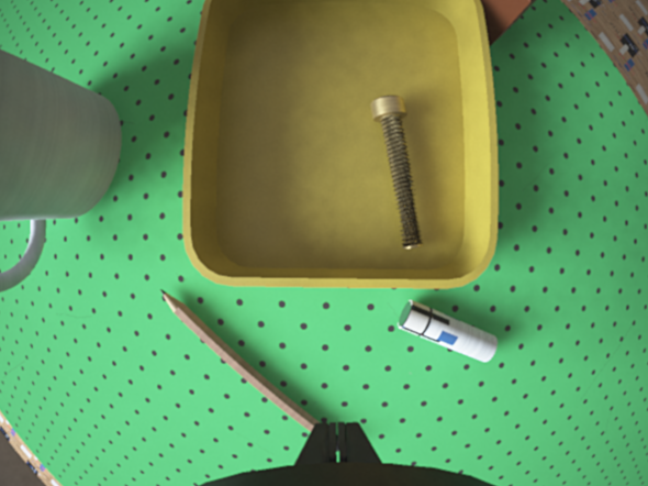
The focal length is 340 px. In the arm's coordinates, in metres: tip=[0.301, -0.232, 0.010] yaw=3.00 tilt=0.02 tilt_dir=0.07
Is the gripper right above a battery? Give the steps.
Battery: at (447, 331)
Where the gripper would land: (338, 366)
Error right in the image ≈ 0.051 m
Error up in the image ≈ 0.021 m
Image right, in the arm's axes = (cos(yaw), sin(yaw)) = (cos(3.00), sin(3.00)) = (-0.990, 0.141)
Image up, in the arm's axes = (-sin(yaw), cos(yaw)) = (-0.141, -0.990)
Move = error right · image right + error up · image up = 0.051 · (-0.990, 0.141) + 0.021 · (-0.141, -0.990) = (-0.053, -0.014) m
Target = tip + move = (0.301, -0.232) + (-0.053, -0.014) = (0.248, -0.246) m
Length of the move = √((-0.053)² + (-0.014)²) = 0.055 m
Lined up (within 0.02 m)? 0.055 ≥ 0.02, so no
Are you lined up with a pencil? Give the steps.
Pencil: at (239, 364)
Where the gripper would land: (338, 366)
Error right in the image ≈ -0.049 m
Error up in the image ≈ 0.003 m
Image right, in the arm's axes = (cos(yaw), sin(yaw)) = (cos(3.00), sin(3.00)) = (-0.990, 0.141)
Image up, in the arm's axes = (-sin(yaw), cos(yaw)) = (-0.141, -0.990)
Move = error right · image right + error up · image up = -0.049 · (-0.990, 0.141) + 0.003 · (-0.141, -0.990) = (0.048, -0.010) m
Target = tip + move = (0.301, -0.232) + (0.048, -0.010) = (0.349, -0.242) m
Length of the move = √(0.048² + (-0.010)²) = 0.049 m
Lined up (within 0.02 m)? 0.049 ≥ 0.02, so no
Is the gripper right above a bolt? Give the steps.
Bolt: at (399, 164)
Where the gripper would land: (338, 366)
Error right in the image ≈ 0.028 m
Error up in the image ≈ 0.096 m
Image right, in the arm's axes = (cos(yaw), sin(yaw)) = (cos(3.00), sin(3.00)) = (-0.990, 0.141)
Image up, in the arm's axes = (-sin(yaw), cos(yaw)) = (-0.141, -0.990)
Move = error right · image right + error up · image up = 0.028 · (-0.990, 0.141) + 0.096 · (-0.141, -0.990) = (-0.041, -0.091) m
Target = tip + move = (0.301, -0.232) + (-0.041, -0.091) = (0.260, -0.323) m
Length of the move = √((-0.041)² + (-0.091)²) = 0.100 m
Lined up (within 0.02 m)? 0.100 ≥ 0.02, so no
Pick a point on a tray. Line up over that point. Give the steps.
Tray: at (321, 143)
Where the gripper would land: (338, 366)
Error right in the image ≈ -0.005 m
Error up in the image ≈ 0.108 m
Image right, in the arm's axes = (cos(yaw), sin(yaw)) = (cos(3.00), sin(3.00)) = (-0.990, 0.141)
Image up, in the arm's axes = (-sin(yaw), cos(yaw)) = (-0.141, -0.990)
Move = error right · image right + error up · image up = -0.005 · (-0.990, 0.141) + 0.108 · (-0.141, -0.990) = (-0.010, -0.108) m
Target = tip + move = (0.301, -0.232) + (-0.010, -0.108) = (0.291, -0.340) m
Length of the move = √((-0.010)² + (-0.108)²) = 0.108 m
Lined up to begin with (within 0.02 m)? 0.108 ≥ 0.02, so no
